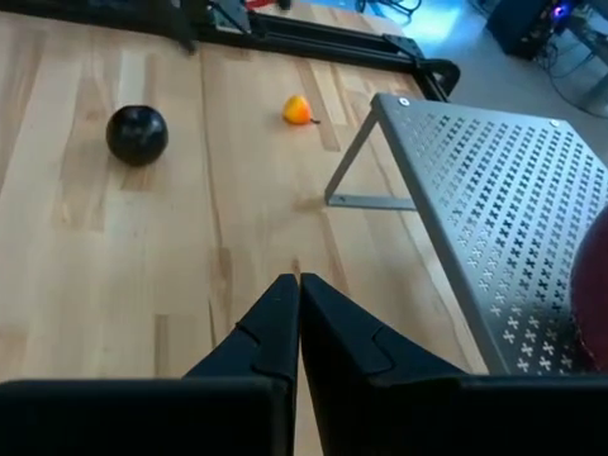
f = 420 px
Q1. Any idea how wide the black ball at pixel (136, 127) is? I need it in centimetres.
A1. Approximately 5.6 centimetres

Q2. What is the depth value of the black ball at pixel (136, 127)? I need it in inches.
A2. Approximately 15.1 inches

